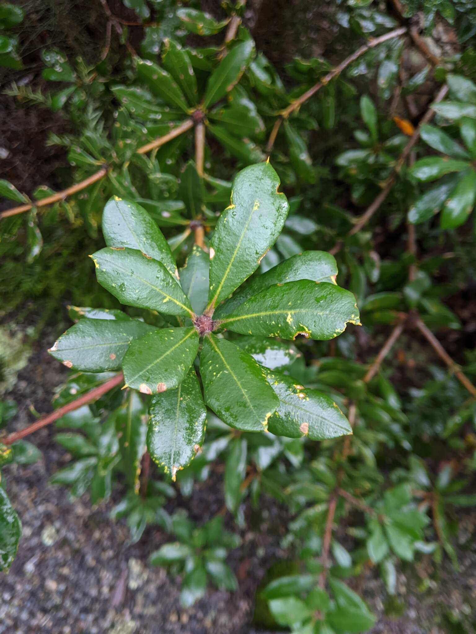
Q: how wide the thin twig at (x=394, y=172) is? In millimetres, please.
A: 5 millimetres.
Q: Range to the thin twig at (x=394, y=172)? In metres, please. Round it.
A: 0.37 metres.
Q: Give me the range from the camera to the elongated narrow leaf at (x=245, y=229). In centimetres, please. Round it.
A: 18 centimetres.
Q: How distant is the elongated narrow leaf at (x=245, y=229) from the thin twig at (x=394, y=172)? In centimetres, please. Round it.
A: 24 centimetres.
